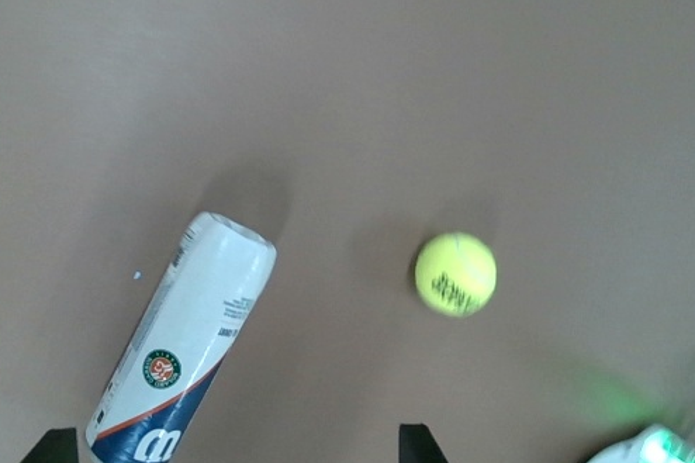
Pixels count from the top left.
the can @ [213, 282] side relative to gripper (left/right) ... Left.
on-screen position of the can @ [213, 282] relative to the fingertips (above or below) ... Above.
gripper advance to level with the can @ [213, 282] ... 0.24 m.
